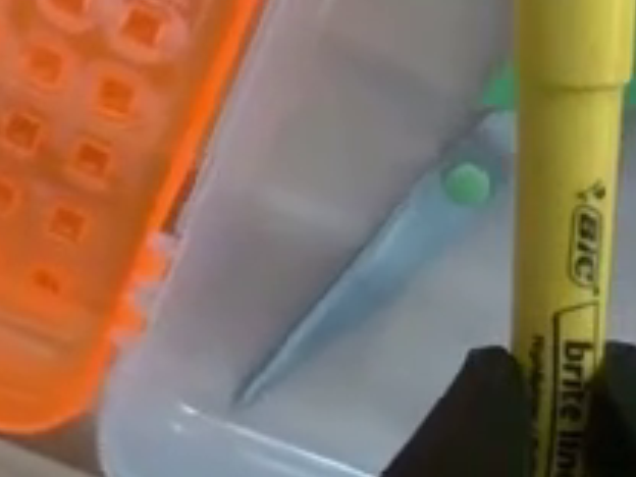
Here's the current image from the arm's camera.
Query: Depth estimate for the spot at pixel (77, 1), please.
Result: approximately 22.9 cm
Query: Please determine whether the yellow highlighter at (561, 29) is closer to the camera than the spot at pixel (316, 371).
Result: yes
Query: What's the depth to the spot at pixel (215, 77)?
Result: approximately 23.2 cm
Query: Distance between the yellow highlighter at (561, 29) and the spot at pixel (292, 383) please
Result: approximately 17.6 cm
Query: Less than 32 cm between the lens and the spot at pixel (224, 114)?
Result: yes
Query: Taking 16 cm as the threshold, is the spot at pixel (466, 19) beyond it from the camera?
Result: yes
